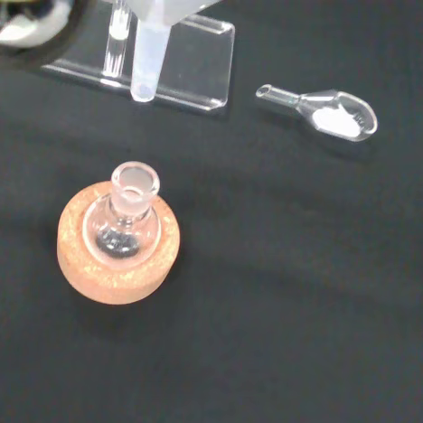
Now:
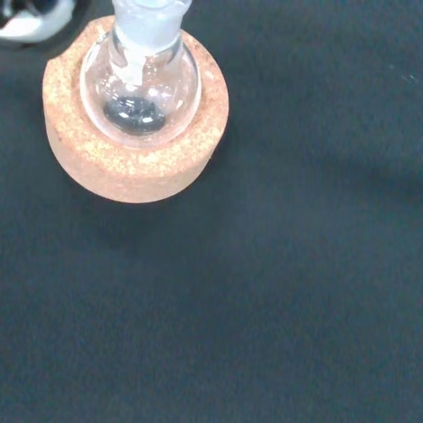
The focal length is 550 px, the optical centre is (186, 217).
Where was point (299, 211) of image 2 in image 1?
[231, 309]
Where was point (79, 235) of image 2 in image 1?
[77, 328]
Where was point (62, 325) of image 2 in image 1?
[66, 392]
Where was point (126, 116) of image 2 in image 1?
[112, 247]
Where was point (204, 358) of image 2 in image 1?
[163, 414]
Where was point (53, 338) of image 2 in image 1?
[59, 401]
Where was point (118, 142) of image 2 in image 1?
[107, 265]
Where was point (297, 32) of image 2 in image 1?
[230, 182]
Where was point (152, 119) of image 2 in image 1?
[128, 249]
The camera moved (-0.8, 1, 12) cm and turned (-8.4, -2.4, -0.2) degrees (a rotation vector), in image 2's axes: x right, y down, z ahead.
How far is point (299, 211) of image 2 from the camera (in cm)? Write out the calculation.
Same point in image 1: (231, 309)
Lens distortion: small
With the camera's turn undone = (231, 309) rotated by (8.4, 2.4, 0.2) degrees = (253, 228)
Shift in x = 253 - 299 = -46 px
Pixels from centre = 253 - 186 = 67 px
Depth = (focal length × move right - pixels from centre × move ahead) / shift = (550 × (-0.8) - 67 × 12) / (-46) = (-440 - 804) / (-46) = -1244 / (-46) = 27.0 cm
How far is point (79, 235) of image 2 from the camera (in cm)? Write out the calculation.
Same point in image 1: (77, 328)
Lens distortion: small
With the camera's turn undone = (77, 328) rotated by (8.4, 2.4, 0.2) degrees = (102, 245)
Shift in x = 102 - 79 = 23 px
Pixels from centre = 102 - 186 = -84 px
Depth = (focal length × move right - pixels from centre × move ahead) / shift = (550 × (-0.8) - (-84) × 12) / 23 = (-440 - (-1008)) / 23 = 568 / 23 = 24.7 cm
